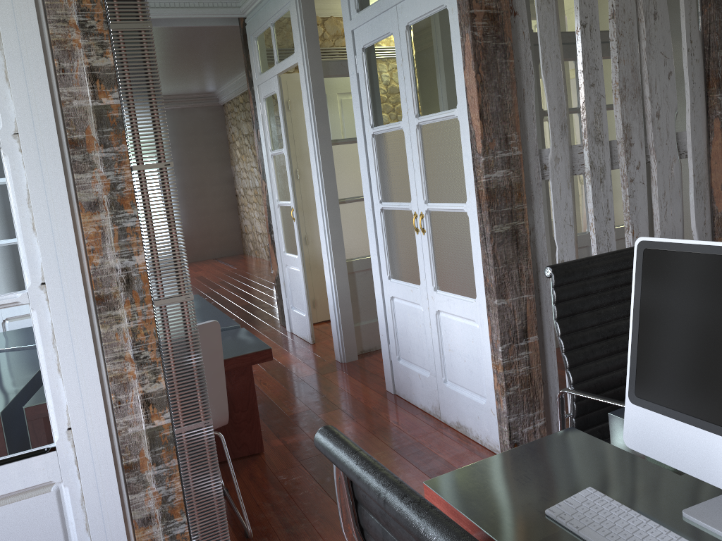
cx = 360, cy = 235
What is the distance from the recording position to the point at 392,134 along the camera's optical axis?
3383mm

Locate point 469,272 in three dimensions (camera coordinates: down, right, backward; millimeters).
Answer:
(172, 507, -2924)

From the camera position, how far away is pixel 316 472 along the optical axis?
2.96 meters

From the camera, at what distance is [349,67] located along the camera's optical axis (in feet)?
12.0

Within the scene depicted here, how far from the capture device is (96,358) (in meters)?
1.82

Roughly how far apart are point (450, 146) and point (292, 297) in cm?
290

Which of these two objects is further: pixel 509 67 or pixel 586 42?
pixel 586 42

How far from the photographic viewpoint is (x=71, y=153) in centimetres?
174

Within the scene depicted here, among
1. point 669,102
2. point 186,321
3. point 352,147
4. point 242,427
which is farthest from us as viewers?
point 352,147

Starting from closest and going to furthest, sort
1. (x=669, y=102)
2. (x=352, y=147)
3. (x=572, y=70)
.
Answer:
(x=669, y=102)
(x=352, y=147)
(x=572, y=70)

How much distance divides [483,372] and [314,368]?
72.8 inches

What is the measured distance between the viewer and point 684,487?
3.94 ft

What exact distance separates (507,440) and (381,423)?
1.19 metres

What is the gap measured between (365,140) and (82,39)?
2.08 m

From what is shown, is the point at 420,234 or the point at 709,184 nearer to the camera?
the point at 709,184

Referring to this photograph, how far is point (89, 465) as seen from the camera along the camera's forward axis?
5.94ft

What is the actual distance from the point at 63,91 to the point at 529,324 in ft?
5.72

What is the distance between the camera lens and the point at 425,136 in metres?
3.08

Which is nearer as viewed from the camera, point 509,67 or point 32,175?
point 32,175

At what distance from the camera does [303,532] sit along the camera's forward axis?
97.9 inches

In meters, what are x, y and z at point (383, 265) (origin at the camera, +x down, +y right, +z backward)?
(0.18, 0.13, -3.70)

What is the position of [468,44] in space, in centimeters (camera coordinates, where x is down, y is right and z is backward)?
(-67, 38, -219)

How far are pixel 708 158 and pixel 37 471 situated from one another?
9.45 feet
